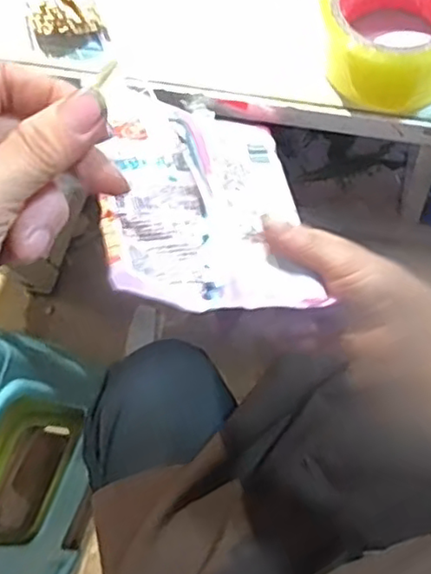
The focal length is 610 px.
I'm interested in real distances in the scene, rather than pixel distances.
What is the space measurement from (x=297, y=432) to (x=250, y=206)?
0.260 m

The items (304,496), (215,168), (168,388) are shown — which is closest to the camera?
(215,168)

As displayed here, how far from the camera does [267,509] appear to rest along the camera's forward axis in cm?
52.7

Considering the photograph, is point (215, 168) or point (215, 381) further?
point (215, 381)

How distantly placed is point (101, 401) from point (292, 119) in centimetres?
33.3

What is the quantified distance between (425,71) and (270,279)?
0.550 feet

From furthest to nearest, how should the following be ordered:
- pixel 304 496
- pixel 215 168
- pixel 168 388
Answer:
pixel 168 388
pixel 304 496
pixel 215 168

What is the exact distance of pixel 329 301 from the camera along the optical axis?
1.133 ft

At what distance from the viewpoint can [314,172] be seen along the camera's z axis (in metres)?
0.564

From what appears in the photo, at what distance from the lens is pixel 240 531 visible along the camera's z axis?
0.508 m

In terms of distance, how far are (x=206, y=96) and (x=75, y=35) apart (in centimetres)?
10.2

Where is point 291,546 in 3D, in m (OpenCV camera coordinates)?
(0.066, 0.202, 0.525)

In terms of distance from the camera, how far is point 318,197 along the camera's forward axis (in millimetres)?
565

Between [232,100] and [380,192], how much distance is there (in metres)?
0.198

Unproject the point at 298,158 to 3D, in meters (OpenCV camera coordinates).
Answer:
(0.081, -0.124, 0.566)

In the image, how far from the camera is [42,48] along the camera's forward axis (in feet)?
1.481

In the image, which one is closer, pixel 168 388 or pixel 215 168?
pixel 215 168

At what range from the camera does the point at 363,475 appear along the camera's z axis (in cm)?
52.0

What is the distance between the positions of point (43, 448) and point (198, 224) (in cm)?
92.0

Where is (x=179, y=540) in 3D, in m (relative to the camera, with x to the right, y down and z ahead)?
(-0.021, 0.191, 0.524)

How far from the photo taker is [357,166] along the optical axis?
557 millimetres

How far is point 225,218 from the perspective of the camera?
0.329m
